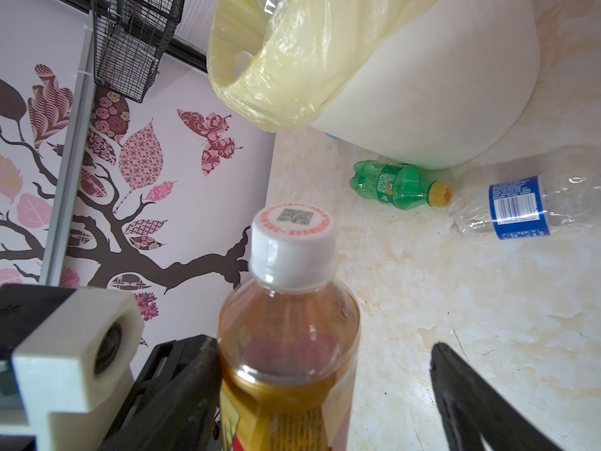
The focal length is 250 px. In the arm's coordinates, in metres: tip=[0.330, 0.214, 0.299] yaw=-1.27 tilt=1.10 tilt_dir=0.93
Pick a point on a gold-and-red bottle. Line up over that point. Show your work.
Gold-and-red bottle: at (289, 327)
Where the gripper would land: (322, 358)
Error right in the picture ≈ 0.003 m
Error up in the picture ≈ 0.011 m
Picture right, in the arm's axes = (cos(yaw), sin(yaw)) = (cos(-1.27), sin(-1.27)) = (0.296, -0.955)
Picture up, in the arm's axes = (-sin(yaw), cos(yaw)) = (0.955, 0.296)
Move = error right · picture right + error up · picture up = 0.003 · (0.296, -0.955) + 0.011 · (0.955, 0.296) = (0.011, 0.000) m
New position = tip + move = (0.330, 0.214) + (0.011, 0.000) = (0.341, 0.214) m
Length of the move = √(0.011² + 0.000²) = 0.011 m
Already lined up (within 0.02 m)? 0.011 < 0.02, so yes
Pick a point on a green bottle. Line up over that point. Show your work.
Green bottle: at (396, 183)
Where the gripper would land: (322, 358)
Error right in the picture ≈ -0.094 m (as if seen from straight overhead; perspective puts the point's pixel right of the landing spot)
Error up in the picture ≈ 0.169 m
Picture right, in the arm's axes = (cos(yaw), sin(yaw)) = (cos(-1.27), sin(-1.27)) = (0.296, -0.955)
Picture up, in the arm's axes = (-sin(yaw), cos(yaw)) = (0.955, 0.296)
Move = error right · picture right + error up · picture up = -0.094 · (0.296, -0.955) + 0.169 · (0.955, 0.296) = (0.134, 0.140) m
New position = tip + move = (0.330, 0.214) + (0.134, 0.140) = (0.464, 0.354) m
Length of the move = √(0.134² + 0.140²) = 0.194 m
Already lined up (within 0.02 m)? 0.194 ≥ 0.02, so no
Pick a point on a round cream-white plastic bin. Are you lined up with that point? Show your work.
Round cream-white plastic bin: at (437, 96)
Where the gripper would land: (322, 358)
Error right in the picture ≈ 0.012 m
Error up in the picture ≈ 0.180 m
Picture right, in the arm's axes = (cos(yaw), sin(yaw)) = (cos(-1.27), sin(-1.27)) = (0.296, -0.955)
Picture up, in the arm's axes = (-sin(yaw), cos(yaw)) = (0.955, 0.296)
Move = error right · picture right + error up · picture up = 0.012 · (0.296, -0.955) + 0.180 · (0.955, 0.296) = (0.175, 0.042) m
New position = tip + move = (0.330, 0.214) + (0.175, 0.042) = (0.505, 0.256) m
Length of the move = √(0.175² + 0.042²) = 0.180 m
Lined up (within 0.02 m)? 0.180 ≥ 0.02, so no
